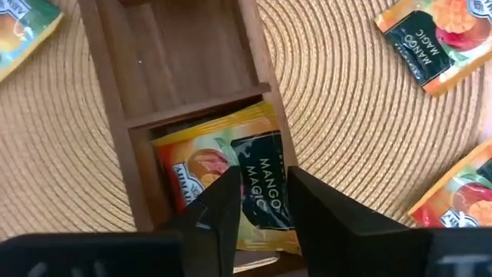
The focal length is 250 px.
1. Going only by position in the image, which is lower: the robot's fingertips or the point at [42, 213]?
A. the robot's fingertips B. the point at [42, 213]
B. the point at [42, 213]
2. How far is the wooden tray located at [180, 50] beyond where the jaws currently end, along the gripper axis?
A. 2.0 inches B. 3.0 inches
B. 3.0 inches
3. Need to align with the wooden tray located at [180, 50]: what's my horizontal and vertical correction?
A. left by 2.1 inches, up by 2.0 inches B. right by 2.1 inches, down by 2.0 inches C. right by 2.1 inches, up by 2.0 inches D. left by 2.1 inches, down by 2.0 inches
A. left by 2.1 inches, up by 2.0 inches
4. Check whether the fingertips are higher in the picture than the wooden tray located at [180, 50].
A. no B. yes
A. no
